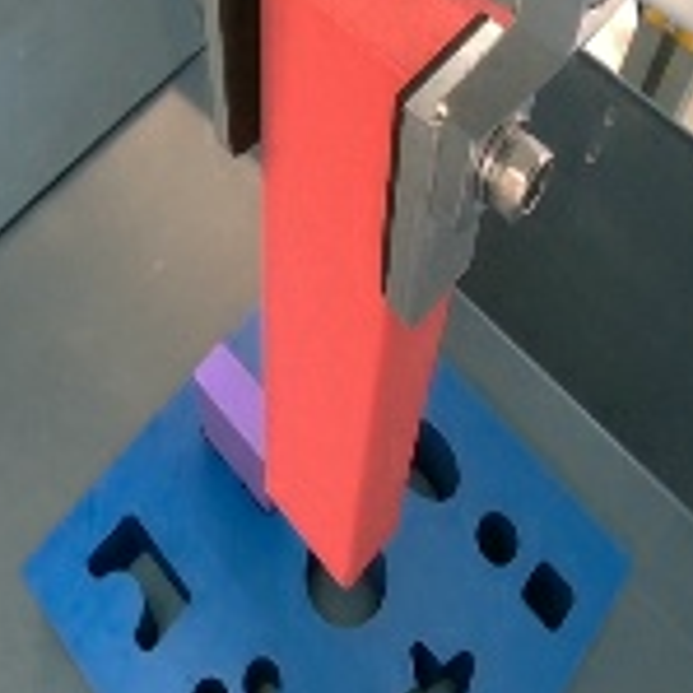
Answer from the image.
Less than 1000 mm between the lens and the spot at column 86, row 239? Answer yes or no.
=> Yes
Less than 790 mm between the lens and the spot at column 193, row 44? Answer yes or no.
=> Yes
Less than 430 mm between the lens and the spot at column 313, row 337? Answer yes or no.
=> Yes
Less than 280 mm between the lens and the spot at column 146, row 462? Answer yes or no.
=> No
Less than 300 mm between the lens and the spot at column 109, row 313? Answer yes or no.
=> No
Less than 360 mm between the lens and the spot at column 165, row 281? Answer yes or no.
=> No
